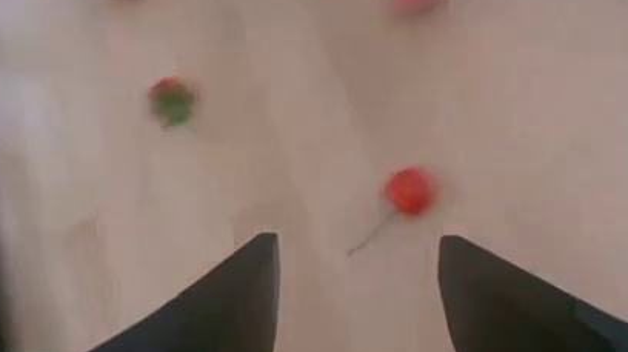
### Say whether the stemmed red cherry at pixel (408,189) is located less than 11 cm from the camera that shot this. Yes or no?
No.

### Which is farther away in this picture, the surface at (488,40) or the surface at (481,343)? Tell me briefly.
The surface at (488,40) is deeper.

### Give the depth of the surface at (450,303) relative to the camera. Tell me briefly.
The depth is 9.8 cm.

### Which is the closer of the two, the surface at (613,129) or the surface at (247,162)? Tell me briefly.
The surface at (613,129) is the nearer one.

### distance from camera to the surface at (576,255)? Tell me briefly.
Close to 23.6 cm.

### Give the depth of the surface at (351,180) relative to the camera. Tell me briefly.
The surface at (351,180) sits about 28.1 cm away.

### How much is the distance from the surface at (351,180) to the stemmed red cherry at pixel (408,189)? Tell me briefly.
It's about 4.1 cm.

